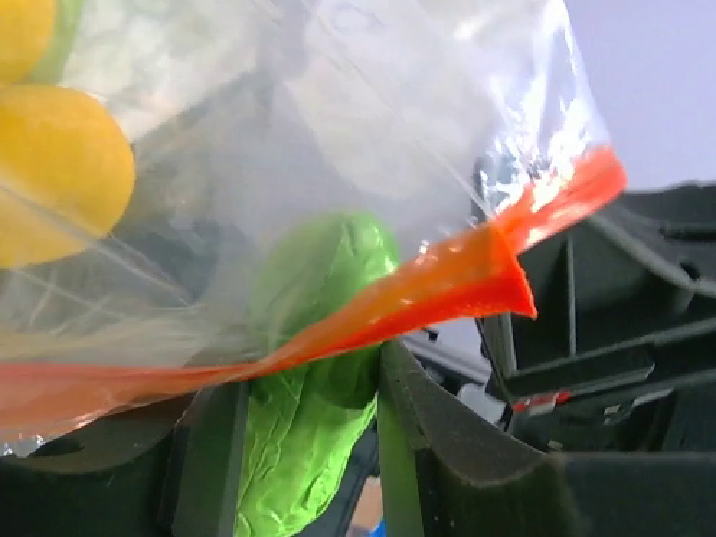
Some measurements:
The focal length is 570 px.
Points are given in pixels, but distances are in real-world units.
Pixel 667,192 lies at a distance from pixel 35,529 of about 9 in.
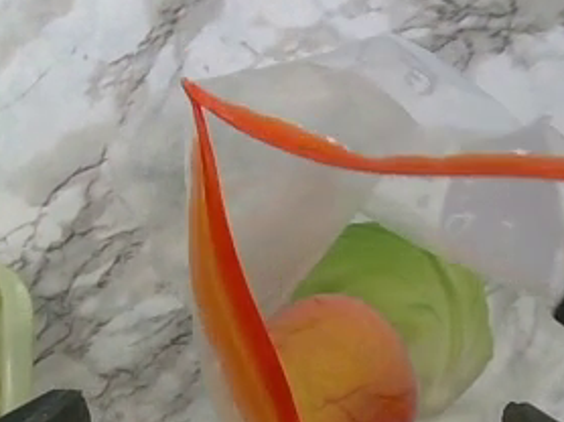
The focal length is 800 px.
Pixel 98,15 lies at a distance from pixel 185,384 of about 7 in.
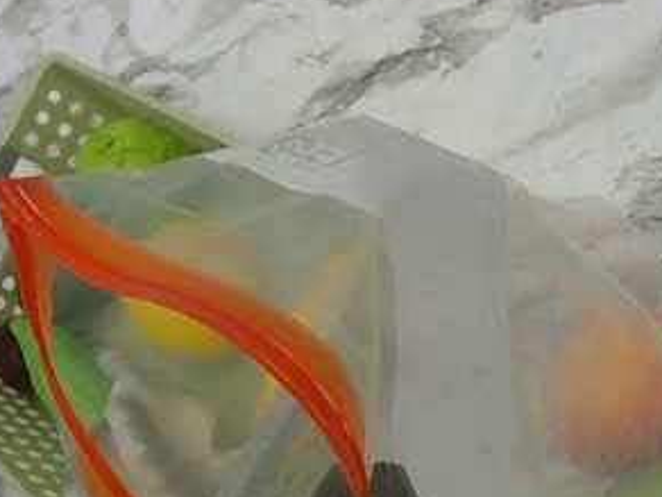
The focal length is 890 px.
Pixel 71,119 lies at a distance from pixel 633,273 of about 14 in.
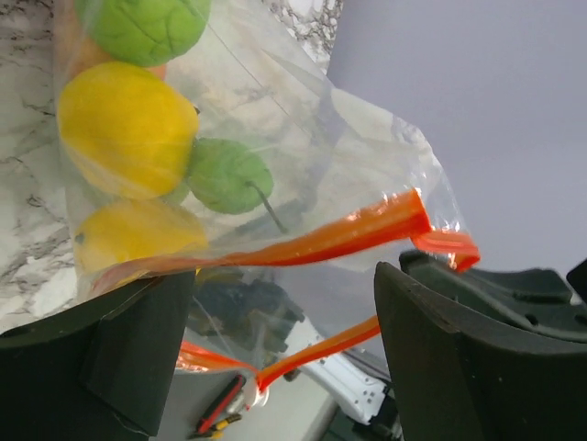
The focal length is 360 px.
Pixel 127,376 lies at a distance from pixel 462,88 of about 24 in.
